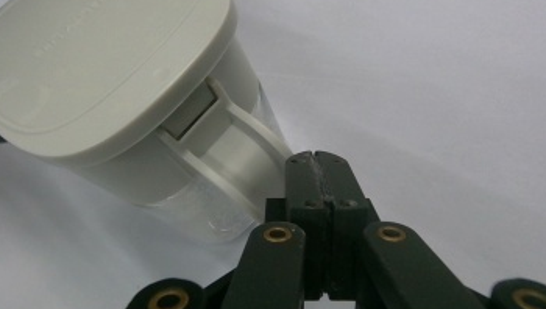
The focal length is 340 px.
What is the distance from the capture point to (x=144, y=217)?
201mm

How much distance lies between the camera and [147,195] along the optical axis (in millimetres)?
119

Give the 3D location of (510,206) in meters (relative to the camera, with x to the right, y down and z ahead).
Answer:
(0.110, 0.024, 0.151)

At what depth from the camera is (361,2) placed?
23.9 cm

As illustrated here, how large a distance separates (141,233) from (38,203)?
8.7 centimetres

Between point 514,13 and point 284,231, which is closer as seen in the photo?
point 284,231

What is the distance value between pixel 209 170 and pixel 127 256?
12.6 cm

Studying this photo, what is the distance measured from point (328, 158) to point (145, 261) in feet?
0.42

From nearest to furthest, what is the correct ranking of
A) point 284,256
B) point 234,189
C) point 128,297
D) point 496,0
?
point 284,256
point 234,189
point 128,297
point 496,0

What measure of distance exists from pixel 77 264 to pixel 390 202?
0.18 metres

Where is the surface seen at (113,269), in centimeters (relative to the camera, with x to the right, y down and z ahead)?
(-8.9, 6.4, 19.1)

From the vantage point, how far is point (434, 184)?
0.541 feet

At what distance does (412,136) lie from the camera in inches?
7.10

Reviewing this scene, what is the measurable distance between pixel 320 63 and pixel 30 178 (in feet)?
0.71

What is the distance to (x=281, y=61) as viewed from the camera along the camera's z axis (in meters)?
0.23

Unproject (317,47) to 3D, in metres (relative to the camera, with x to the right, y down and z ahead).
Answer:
(0.030, -0.072, 0.229)

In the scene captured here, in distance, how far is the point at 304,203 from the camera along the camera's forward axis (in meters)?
0.08

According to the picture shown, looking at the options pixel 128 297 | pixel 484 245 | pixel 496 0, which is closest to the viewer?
pixel 484 245

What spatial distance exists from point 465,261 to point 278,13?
205mm

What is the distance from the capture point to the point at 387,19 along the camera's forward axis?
22.5cm

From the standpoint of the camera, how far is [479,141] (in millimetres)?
169

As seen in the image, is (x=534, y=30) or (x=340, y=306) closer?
(x=340, y=306)

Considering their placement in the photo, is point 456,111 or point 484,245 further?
point 456,111
